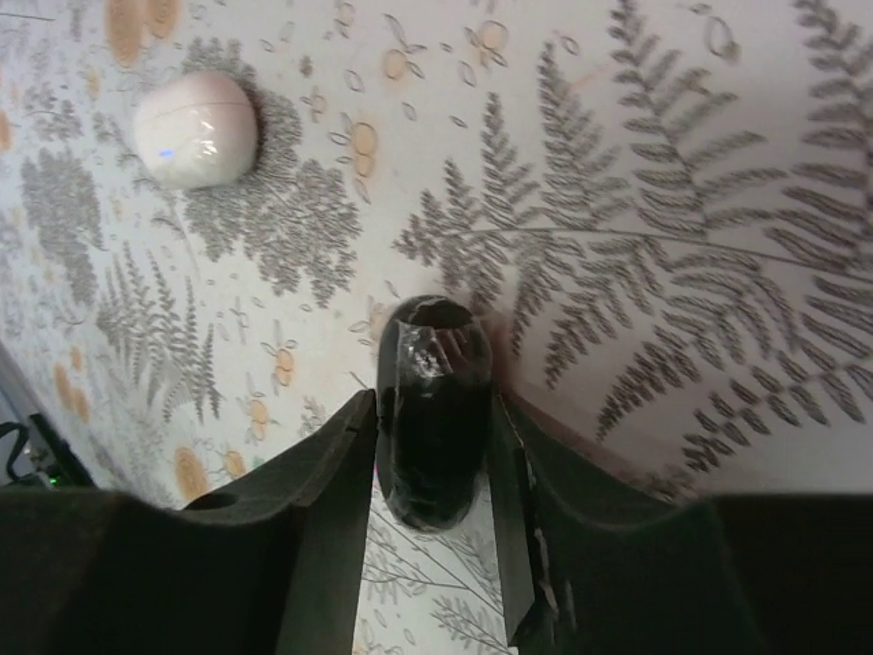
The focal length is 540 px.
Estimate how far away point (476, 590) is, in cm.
17.2
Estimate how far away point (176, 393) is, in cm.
29.2
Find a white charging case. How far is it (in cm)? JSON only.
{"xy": [195, 126], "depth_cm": 18.6}
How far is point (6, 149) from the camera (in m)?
0.416
